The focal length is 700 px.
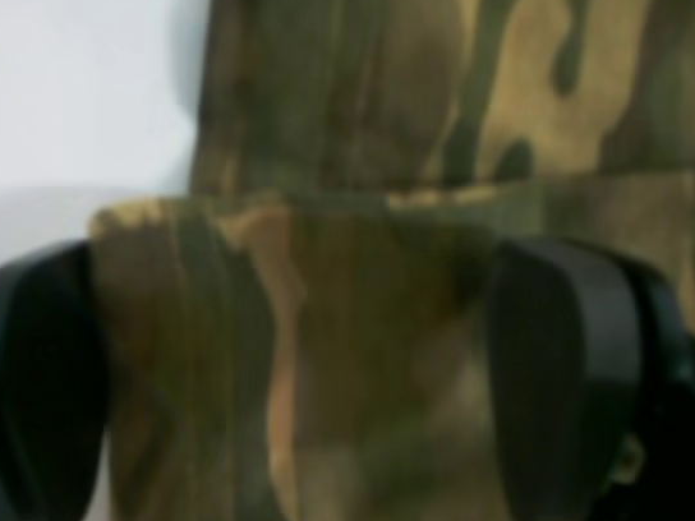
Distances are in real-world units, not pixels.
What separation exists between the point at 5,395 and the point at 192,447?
0.05m

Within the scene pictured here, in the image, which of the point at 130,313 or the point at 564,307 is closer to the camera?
the point at 564,307

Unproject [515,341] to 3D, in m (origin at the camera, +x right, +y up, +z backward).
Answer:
(0.023, -0.011, -0.094)

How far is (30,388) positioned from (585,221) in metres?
0.09

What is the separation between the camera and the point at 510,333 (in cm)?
9.6

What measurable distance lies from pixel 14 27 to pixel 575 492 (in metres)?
0.11

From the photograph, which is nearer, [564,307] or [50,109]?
[564,307]

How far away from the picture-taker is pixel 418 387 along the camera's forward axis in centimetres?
12.1

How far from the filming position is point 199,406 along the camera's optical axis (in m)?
0.12

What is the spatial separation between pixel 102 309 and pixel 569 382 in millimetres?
77

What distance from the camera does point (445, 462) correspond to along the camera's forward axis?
123mm

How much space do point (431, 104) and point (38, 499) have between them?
3.36 inches

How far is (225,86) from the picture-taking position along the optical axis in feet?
0.39

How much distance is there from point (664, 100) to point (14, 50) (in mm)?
110

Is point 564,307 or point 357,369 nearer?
point 564,307

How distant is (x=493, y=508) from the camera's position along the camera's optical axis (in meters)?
0.12

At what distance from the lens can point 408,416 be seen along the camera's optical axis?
0.400ft

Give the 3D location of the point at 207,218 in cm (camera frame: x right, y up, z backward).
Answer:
(-2.4, 0.7, -11.8)

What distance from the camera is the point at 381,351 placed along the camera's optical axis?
121mm

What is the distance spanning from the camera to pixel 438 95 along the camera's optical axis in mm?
120

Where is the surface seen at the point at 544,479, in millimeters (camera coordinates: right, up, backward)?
(24, -27, -84)
